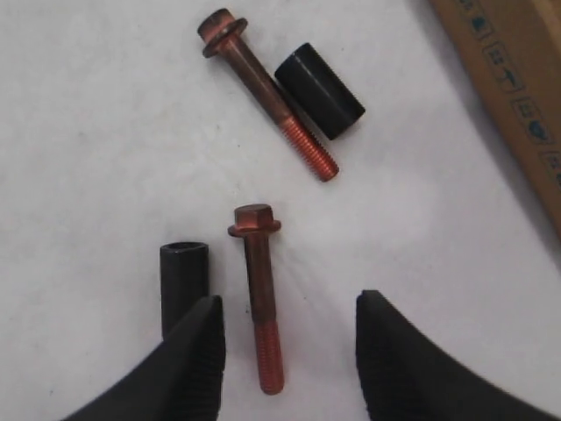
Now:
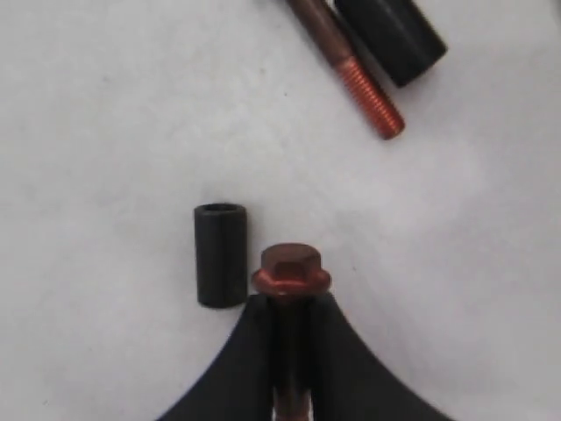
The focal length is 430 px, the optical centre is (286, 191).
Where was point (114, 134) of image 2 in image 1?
[86, 184]
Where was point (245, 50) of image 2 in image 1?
[204, 111]
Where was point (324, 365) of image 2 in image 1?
on the gripper
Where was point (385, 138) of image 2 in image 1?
[323, 180]
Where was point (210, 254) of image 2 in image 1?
[175, 287]
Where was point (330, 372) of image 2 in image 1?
on the gripper
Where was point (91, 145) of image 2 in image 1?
[65, 194]
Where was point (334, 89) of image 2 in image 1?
[279, 142]
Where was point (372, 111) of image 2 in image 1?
[311, 159]
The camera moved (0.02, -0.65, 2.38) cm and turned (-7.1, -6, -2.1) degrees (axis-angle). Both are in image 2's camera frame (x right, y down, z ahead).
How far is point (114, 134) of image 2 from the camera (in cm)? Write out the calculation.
Same point in image 1: (86, 184)
Lens distortion: small
Without the rotation = (86, 184) rotated by (7.1, 6, 2.1) degrees = (138, 125)
Disparity in x = 138 - 114 = 24 px
Pixels from centre = 138 - 286 = -148 px
Depth = (focal length * move right - pixels from centre * move ahead) / disparity = (430 * 0.02 - (-148) * 2.38) / 24 = (8.6 - (-352.24)) / 24 = 360.84 / 24 = 15.0 cm
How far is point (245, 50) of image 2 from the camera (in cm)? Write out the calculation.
Same point in image 1: (204, 111)
Lens distortion: small
Without the rotation = (204, 111) rotated by (7.1, 6, 2.1) degrees = (252, 54)
Disparity in x = 252 - 245 = 7 px, too small to triangulate
Depth: about 13.6 cm
